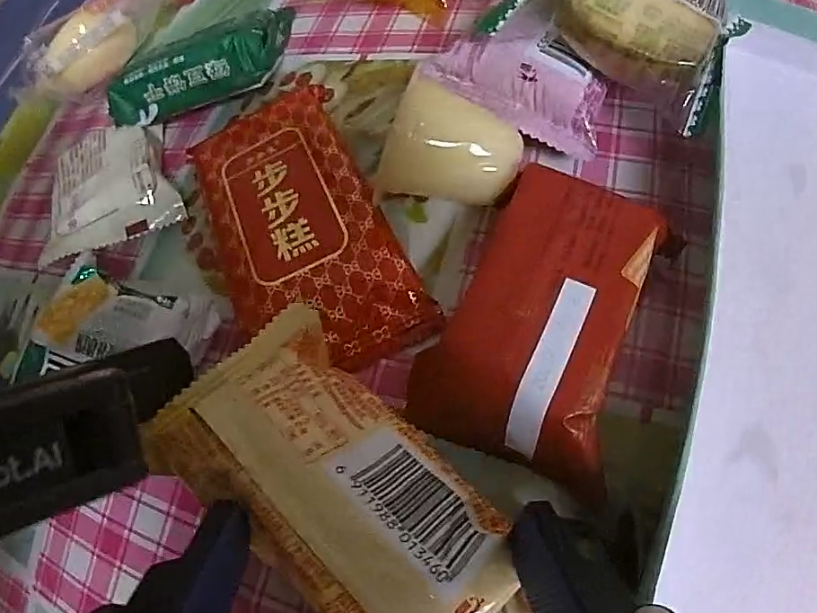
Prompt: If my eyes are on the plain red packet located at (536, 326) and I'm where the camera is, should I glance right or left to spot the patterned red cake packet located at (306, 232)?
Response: left

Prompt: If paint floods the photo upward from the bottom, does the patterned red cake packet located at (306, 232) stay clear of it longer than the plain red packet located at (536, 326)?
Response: yes

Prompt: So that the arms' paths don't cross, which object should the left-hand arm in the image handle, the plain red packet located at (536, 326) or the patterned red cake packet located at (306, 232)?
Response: the patterned red cake packet

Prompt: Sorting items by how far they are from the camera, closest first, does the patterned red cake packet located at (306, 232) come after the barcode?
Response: yes

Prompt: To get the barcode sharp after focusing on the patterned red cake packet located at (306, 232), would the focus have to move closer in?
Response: yes

